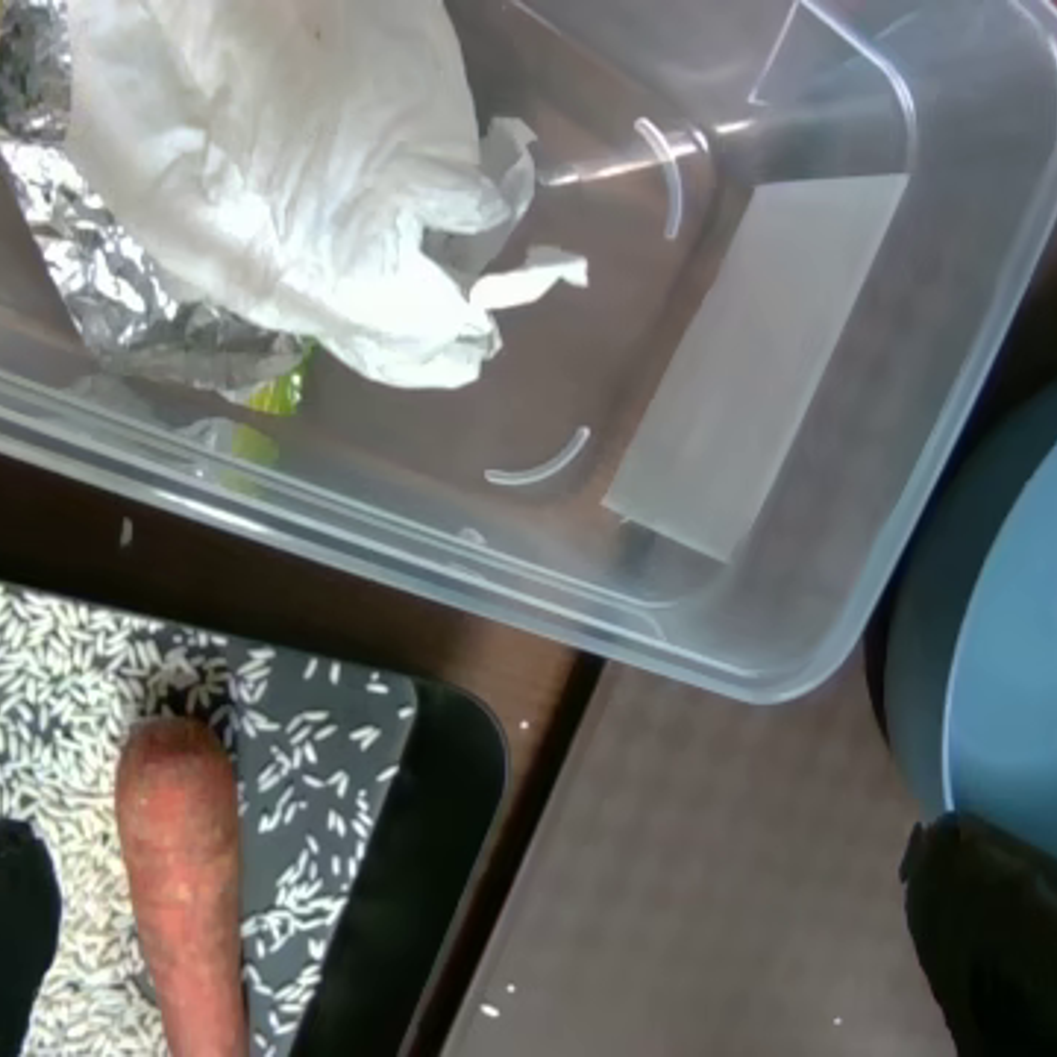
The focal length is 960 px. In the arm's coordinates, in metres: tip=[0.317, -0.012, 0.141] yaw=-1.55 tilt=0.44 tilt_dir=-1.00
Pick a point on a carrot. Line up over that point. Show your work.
Carrot: pixel (177, 782)
Going straight down, the gripper lands at: (240, 534)
Gap right in the picture ≈ -0.020 m
Gap up in the picture ≈ -0.049 m
Picture right, in the arm's axes = (cos(yaw), sin(yaw)) = (cos(-1.55), sin(-1.55)) = (0.021, -1.000)
Picture up, in the arm's axes = (-sin(yaw), cos(yaw)) = (1.000, 0.021)
Move = gap right * picture right + gap up * picture up = -0.020 * (0.021, -1.000) + (-0.049) * (1.000, 0.021) = (-0.049, 0.019) m
Goal = tip + move = (0.317, -0.012) + (-0.049, 0.019) = (0.268, 0.007) m
Length of the move = sqrt((-0.049)^2 + 0.019^2) = 0.053 m
Lined up already (within 0.02 m)? 0.053 >= 0.02, so no
